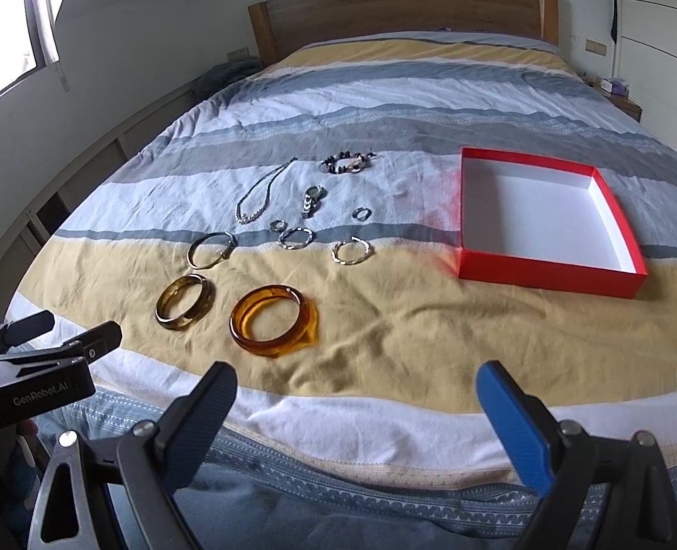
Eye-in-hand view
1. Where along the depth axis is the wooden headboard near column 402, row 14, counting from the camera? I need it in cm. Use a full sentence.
The wooden headboard near column 402, row 14 has a depth from the camera of 125.8 centimetres.
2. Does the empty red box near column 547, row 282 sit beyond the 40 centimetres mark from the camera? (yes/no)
no
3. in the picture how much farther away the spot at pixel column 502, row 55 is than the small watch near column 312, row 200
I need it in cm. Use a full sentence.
In this image, the spot at pixel column 502, row 55 is behind the small watch near column 312, row 200 by roughly 59.0 centimetres.
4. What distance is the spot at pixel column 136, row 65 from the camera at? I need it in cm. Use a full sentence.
The distance between the camera and the spot at pixel column 136, row 65 comes out to 115.6 centimetres.
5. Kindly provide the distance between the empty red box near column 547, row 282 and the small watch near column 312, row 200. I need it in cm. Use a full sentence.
The real-world distance between the empty red box near column 547, row 282 and the small watch near column 312, row 200 is approximately 30.0 centimetres.
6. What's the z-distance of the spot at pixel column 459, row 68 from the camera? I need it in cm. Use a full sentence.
Relative to the camera, the spot at pixel column 459, row 68 sits at a depth of 89.3 centimetres.
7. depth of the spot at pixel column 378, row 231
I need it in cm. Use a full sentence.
The z-distance from the camera to the spot at pixel column 378, row 231 is 33.3 centimetres.
